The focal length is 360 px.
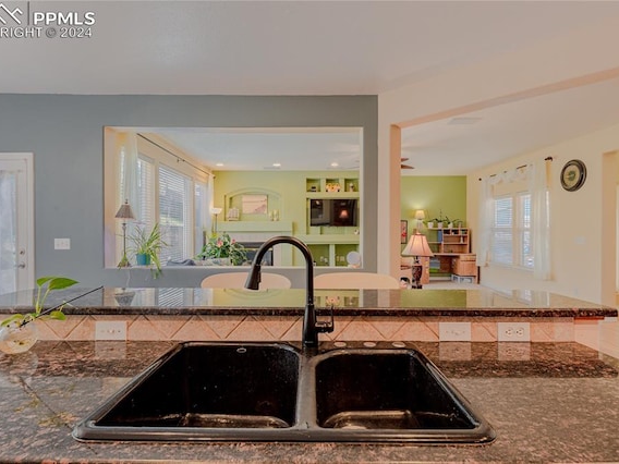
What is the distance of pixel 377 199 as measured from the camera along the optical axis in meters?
3.59

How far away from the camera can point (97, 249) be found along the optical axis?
3.60 metres

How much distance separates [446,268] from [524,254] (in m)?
2.31

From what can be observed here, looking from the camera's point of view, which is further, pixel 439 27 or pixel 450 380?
pixel 439 27

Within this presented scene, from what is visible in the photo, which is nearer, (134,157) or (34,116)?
(34,116)

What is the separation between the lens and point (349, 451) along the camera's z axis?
0.57m

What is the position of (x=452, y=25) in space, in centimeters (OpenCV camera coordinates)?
(93, -134, 231)

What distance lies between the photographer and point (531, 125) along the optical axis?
459 cm

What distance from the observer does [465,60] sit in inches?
111

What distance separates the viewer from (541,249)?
5.84 m

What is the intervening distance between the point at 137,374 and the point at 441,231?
8.49 metres

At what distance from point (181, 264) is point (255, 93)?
210 centimetres

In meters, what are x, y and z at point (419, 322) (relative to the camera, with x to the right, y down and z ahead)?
(0.36, 0.30, 1.16)

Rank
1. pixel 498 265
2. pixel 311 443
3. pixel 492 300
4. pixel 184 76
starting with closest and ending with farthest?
pixel 311 443 < pixel 492 300 < pixel 184 76 < pixel 498 265

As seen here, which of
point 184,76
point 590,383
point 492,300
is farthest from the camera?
point 184,76

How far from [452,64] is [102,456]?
3273mm

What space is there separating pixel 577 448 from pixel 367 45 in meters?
2.61

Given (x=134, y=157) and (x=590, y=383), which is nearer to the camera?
(x=590, y=383)

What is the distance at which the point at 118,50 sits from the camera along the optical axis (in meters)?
2.66

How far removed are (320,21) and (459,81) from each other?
1416 mm

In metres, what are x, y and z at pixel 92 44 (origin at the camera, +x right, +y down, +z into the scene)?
(-1.57, -1.35, 2.56)

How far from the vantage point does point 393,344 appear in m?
1.07

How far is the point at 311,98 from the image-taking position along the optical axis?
3.58 meters
